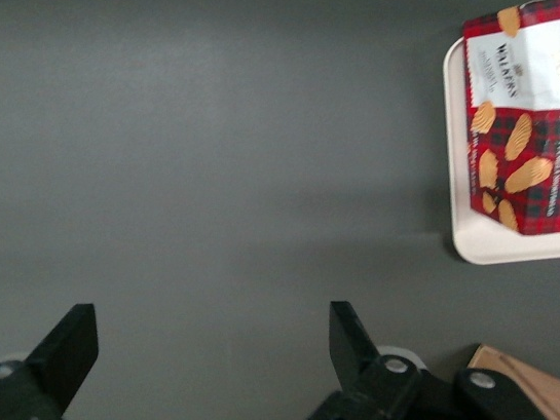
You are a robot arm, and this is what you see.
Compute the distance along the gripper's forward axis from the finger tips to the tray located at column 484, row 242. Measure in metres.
0.299
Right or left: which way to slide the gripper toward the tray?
right
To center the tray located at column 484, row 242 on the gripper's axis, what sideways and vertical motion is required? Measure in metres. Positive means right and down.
(0.306, 0.075)
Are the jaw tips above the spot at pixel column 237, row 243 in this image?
no
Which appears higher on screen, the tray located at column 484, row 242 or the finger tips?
the tray located at column 484, row 242
